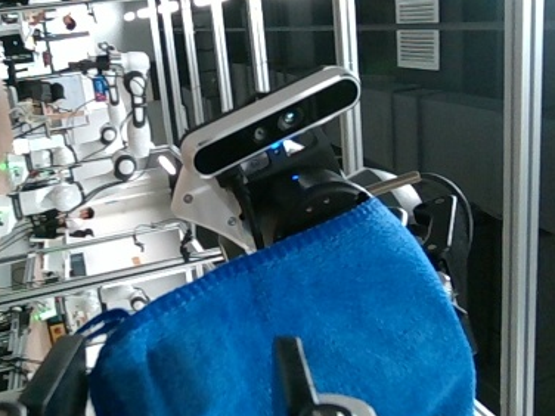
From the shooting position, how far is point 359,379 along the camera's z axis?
20.8 cm

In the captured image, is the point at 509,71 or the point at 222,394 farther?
the point at 509,71

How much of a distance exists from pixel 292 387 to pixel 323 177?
23.9 cm

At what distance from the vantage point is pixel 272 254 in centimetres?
20.6

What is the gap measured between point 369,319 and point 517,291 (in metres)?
0.930

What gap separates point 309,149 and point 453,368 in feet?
0.615

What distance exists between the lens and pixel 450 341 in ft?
0.741

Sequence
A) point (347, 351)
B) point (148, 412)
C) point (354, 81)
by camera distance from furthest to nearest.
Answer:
1. point (354, 81)
2. point (347, 351)
3. point (148, 412)

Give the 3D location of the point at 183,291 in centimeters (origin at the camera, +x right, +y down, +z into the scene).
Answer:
(-3.1, 2.7, 18.6)

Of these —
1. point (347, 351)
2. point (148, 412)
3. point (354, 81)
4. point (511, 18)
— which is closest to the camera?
point (148, 412)

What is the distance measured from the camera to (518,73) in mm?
915

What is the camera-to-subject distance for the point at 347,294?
21.5 cm

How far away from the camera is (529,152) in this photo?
3.142 ft

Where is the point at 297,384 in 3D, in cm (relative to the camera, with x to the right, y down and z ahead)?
(0.4, 4.0, 13.4)

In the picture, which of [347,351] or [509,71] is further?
[509,71]

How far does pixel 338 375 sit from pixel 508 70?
849 millimetres

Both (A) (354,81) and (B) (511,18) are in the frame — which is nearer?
(A) (354,81)

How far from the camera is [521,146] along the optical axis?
95.1cm

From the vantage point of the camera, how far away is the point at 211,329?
0.609 feet

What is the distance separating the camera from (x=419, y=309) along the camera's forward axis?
0.224 metres

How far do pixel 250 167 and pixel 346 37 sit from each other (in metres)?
1.150

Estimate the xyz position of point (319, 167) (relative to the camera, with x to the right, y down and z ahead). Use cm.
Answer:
(2.6, -2.7, 37.7)
